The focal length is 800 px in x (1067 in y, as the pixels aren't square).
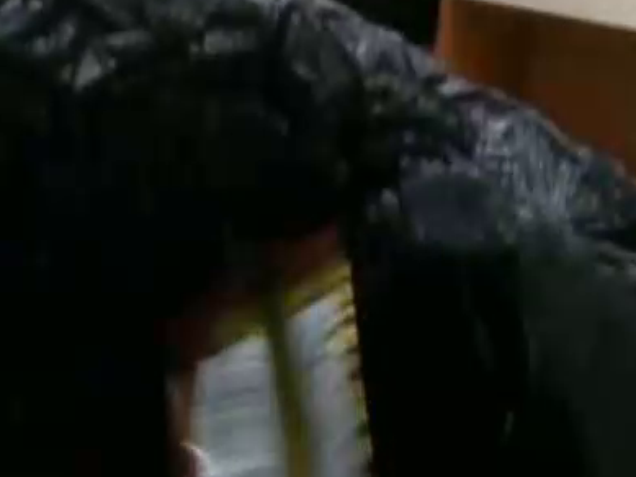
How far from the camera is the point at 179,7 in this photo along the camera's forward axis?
20.4 centimetres

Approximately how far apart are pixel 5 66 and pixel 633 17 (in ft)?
3.140

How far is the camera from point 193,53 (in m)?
0.205

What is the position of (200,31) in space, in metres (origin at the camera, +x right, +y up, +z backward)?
(-0.031, 0.040, -0.206)

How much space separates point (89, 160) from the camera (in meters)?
0.199

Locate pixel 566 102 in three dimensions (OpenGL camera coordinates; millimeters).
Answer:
(397, 168, -1399)

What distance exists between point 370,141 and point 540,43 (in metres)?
1.257

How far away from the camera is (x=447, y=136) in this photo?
21.9 centimetres

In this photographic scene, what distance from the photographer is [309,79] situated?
214 millimetres

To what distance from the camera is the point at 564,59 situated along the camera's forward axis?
139.1 centimetres

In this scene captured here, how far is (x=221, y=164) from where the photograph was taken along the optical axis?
0.215 m

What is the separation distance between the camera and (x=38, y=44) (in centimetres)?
18.8

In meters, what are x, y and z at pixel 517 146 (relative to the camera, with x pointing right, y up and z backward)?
(0.049, 0.018, -0.215)

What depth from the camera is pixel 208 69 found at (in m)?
0.207
